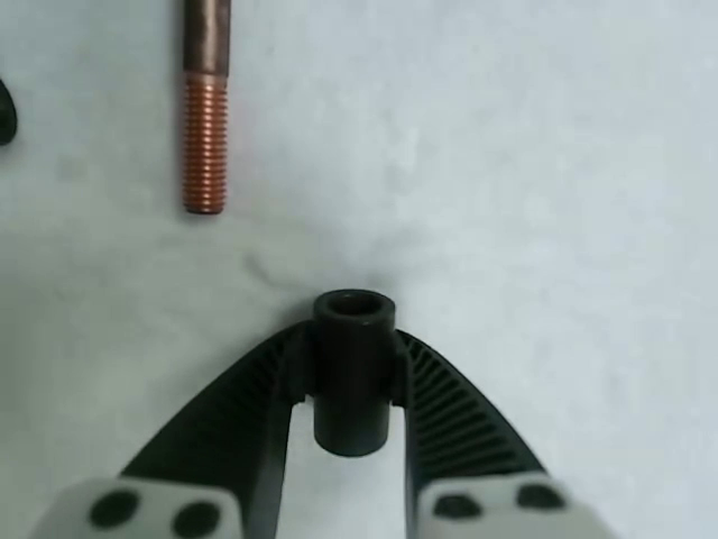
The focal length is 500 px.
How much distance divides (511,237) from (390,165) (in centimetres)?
3.4

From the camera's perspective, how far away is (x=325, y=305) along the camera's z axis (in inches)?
4.59

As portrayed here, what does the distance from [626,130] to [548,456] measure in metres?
0.08

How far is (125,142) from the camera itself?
0.390 ft

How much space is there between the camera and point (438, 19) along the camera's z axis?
11.7 cm

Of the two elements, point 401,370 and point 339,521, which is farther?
point 339,521

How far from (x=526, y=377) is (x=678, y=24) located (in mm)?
92

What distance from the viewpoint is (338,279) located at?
0.12m

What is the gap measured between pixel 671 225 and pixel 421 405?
79 millimetres

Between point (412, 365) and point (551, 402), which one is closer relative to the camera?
point (412, 365)

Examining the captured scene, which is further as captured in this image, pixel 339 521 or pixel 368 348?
pixel 339 521

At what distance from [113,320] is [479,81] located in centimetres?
10.5

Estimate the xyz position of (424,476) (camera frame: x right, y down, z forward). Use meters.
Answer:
(0.009, 0.033, 0.080)

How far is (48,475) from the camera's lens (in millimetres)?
130

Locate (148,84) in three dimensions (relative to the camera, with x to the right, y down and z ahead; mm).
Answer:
(-51, -43, 117)

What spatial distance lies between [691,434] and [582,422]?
29mm

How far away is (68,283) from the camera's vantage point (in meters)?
0.12

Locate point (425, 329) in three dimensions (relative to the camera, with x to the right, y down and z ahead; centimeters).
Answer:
(1.4, 1.5, 12.7)

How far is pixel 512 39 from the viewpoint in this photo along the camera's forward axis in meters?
0.12

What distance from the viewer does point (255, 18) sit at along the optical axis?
0.380 feet

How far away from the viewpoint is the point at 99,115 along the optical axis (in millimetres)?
118
